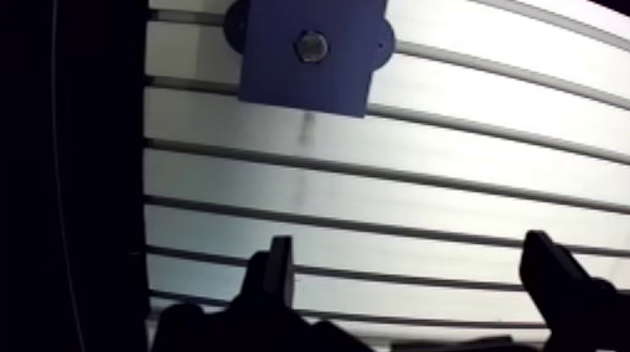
Quick one: the slotted table at (448,189) or the blue block at (304,45), which is farther out from the camera?
[1] the slotted table
[2] the blue block
Answer:
1
Of the spot at pixel (311,14) and the spot at pixel (590,236), which sits deeper in the scene?
[1] the spot at pixel (311,14)
[2] the spot at pixel (590,236)
Answer:
2
Figure out whether the spot at pixel (169,15) or the spot at pixel (304,295) is nearer the camera.
[1] the spot at pixel (304,295)
[2] the spot at pixel (169,15)
Answer:
2
